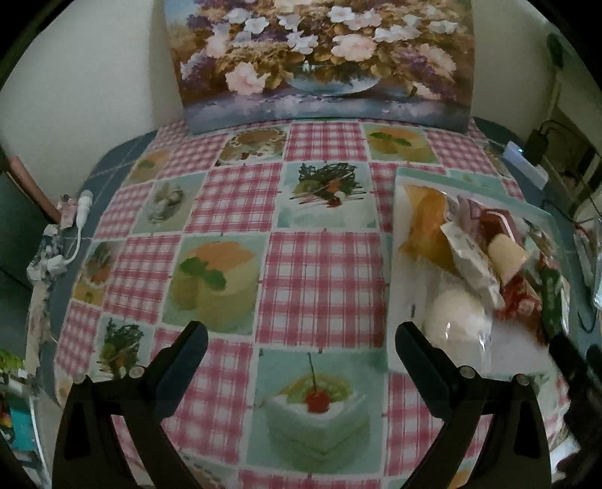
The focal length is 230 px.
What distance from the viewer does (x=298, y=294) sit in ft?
0.726

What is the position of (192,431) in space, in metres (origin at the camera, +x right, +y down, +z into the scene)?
(-0.105, 0.168, 0.159)

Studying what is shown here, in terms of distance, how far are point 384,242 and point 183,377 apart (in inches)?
8.77

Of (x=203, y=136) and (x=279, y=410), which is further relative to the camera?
(x=203, y=136)

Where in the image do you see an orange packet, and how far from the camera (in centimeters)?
(429, 222), 19.1 centimeters

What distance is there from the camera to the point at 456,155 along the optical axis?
0.980ft

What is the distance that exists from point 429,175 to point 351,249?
0.476ft

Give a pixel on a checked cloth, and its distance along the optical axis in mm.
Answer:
(320, 278), 227 mm

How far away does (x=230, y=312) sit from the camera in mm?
220

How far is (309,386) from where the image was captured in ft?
0.584

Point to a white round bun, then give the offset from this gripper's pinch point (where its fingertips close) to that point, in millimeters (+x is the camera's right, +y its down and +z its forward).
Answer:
[457,325], offset (125, 18, 16)

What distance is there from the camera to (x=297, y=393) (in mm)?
176

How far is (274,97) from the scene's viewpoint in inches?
13.91

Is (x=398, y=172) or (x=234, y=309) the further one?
(x=398, y=172)

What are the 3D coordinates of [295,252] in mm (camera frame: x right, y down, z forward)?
(-4, -6, 244)

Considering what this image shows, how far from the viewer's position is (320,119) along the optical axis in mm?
376

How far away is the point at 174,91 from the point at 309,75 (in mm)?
363

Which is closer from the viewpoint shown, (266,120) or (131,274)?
(131,274)

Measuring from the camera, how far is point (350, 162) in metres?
0.304

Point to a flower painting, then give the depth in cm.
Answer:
(320, 64), 29.6 cm

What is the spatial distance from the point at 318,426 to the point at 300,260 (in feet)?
0.534
